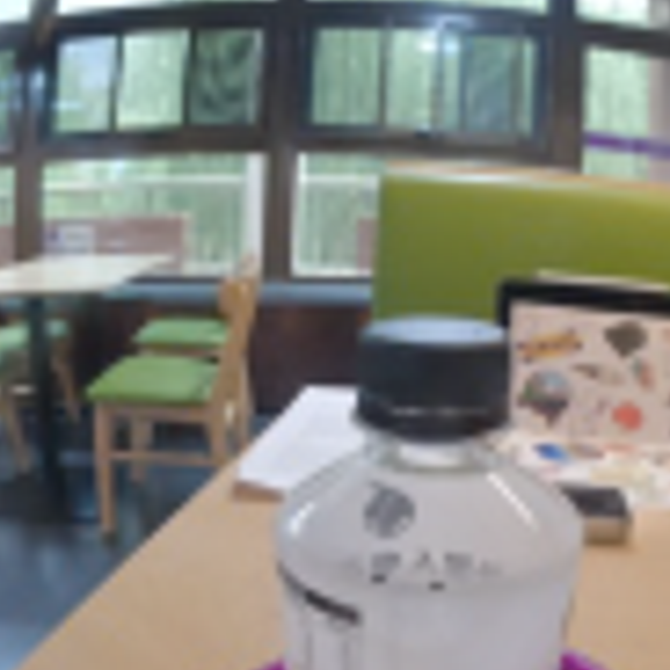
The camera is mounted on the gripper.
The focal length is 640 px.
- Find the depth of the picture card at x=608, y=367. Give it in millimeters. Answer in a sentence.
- The picture card at x=608, y=367 lies at roughly 631 mm from the camera.
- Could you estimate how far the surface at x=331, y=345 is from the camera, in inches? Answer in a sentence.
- The range from the camera to the surface at x=331, y=345 is 111 in.
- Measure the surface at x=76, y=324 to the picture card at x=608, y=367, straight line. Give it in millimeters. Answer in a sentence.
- Going straight from the surface at x=76, y=324 to the picture card at x=608, y=367 covers 2736 mm.
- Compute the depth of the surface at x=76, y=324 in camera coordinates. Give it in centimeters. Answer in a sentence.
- Along the camera's viewing axis, the surface at x=76, y=324 is 289 cm out.
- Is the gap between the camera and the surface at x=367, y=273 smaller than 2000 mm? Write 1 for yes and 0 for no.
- 0
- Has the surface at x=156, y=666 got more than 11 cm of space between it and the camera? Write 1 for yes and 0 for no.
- 1
